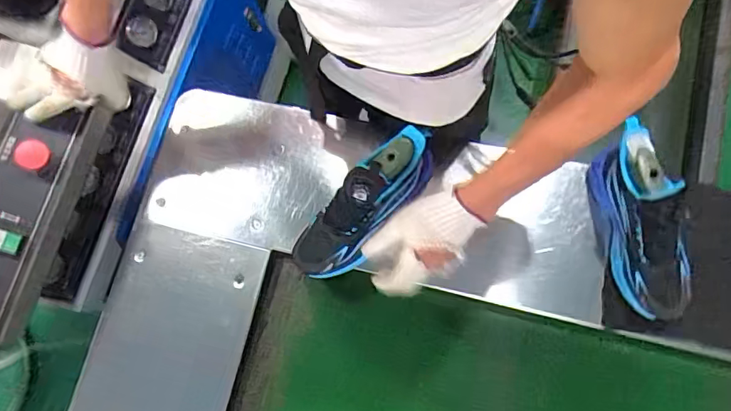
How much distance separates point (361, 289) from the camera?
2.479 feet

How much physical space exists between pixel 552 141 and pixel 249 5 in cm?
90.5

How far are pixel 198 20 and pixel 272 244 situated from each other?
20.33 inches

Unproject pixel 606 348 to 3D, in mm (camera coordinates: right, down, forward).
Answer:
(346, 205, 720)

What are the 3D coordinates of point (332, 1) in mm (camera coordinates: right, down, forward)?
(-31, -194, 478)

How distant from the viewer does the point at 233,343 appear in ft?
2.51

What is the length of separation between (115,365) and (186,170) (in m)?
0.34

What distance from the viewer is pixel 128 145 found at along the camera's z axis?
91.8 cm

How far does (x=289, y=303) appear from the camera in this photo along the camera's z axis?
789 mm

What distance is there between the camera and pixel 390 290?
2.111 feet

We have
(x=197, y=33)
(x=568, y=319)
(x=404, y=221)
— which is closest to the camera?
(x=404, y=221)

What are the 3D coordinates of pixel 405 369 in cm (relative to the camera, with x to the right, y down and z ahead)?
(5.9, 24.3, 74.4)

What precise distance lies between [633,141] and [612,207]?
9.5 centimetres

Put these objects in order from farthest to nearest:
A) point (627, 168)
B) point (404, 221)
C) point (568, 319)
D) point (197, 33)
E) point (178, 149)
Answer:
1. point (197, 33)
2. point (178, 149)
3. point (568, 319)
4. point (627, 168)
5. point (404, 221)

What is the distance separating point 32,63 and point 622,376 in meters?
0.96

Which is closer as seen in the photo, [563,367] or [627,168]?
[627,168]

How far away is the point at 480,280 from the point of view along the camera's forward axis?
2.559 feet

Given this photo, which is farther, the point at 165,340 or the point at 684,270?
the point at 165,340

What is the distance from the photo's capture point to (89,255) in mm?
889

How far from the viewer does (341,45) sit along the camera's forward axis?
539 millimetres

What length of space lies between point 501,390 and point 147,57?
0.83 meters

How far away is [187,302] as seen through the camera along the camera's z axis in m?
0.79

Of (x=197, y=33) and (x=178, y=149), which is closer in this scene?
(x=178, y=149)
